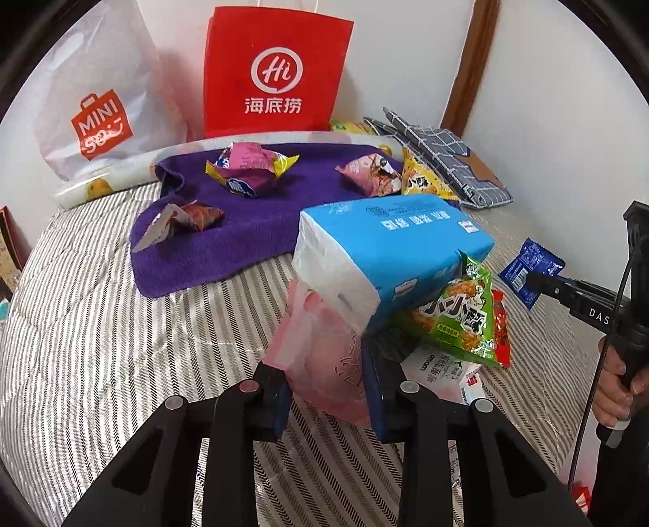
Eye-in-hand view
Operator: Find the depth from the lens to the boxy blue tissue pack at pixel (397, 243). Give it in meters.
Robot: 0.149
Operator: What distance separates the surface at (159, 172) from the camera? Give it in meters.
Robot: 0.248
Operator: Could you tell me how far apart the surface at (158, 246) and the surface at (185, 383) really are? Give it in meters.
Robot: 0.093
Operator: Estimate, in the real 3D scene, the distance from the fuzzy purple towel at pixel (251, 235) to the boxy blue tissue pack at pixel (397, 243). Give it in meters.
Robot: 0.103
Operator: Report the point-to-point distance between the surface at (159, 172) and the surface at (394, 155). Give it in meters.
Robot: 0.416
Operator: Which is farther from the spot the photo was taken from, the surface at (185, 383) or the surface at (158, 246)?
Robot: surface at (158, 246)
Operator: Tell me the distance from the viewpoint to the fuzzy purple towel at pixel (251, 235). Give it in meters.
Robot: 0.175
